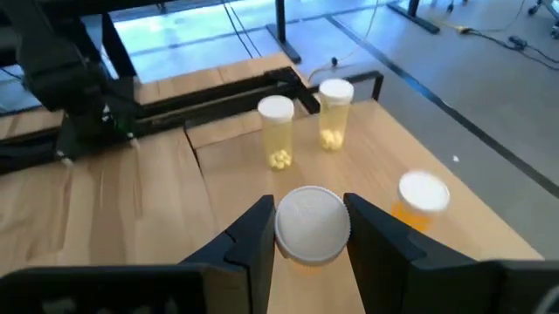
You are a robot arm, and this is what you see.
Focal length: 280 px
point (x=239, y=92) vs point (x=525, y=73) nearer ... Point (x=239, y=92)
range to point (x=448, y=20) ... 268 centimetres
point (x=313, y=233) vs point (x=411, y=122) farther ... Point (x=411, y=122)
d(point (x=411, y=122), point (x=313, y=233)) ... 184 centimetres
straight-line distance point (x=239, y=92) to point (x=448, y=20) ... 293 centimetres
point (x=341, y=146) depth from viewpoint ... 26 centimetres
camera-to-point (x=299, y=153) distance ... 26 centimetres
